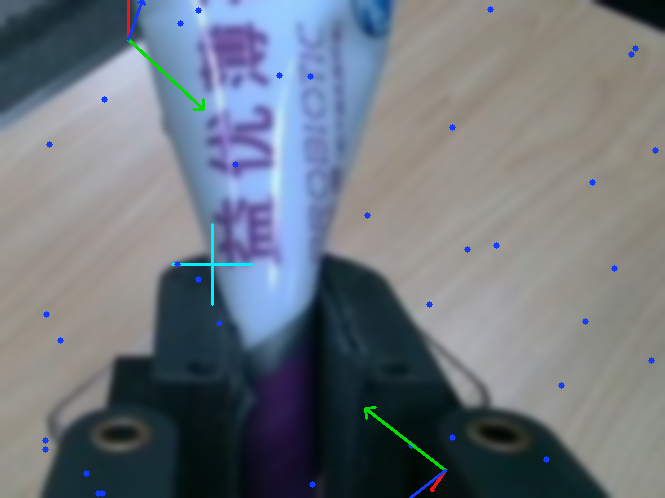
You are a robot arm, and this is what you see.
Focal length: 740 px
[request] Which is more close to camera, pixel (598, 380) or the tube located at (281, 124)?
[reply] The tube located at (281, 124)
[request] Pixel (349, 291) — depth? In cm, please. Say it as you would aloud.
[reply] Ten centimetres
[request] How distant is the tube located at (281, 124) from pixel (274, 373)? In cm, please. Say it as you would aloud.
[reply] Three centimetres
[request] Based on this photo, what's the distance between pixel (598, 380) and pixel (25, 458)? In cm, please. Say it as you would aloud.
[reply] Twenty-seven centimetres
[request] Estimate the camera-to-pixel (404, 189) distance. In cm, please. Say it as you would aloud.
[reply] Forty-three centimetres
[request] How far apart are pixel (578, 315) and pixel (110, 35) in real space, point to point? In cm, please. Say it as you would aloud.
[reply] One hundred twenty-seven centimetres
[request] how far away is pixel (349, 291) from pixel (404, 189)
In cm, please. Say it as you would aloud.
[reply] Thirty-three centimetres
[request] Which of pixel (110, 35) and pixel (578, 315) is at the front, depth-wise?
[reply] Pixel (578, 315)
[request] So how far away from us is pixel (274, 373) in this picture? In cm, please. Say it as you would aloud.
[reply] Nine centimetres
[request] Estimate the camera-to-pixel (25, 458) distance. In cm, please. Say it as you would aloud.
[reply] Thirty-two centimetres
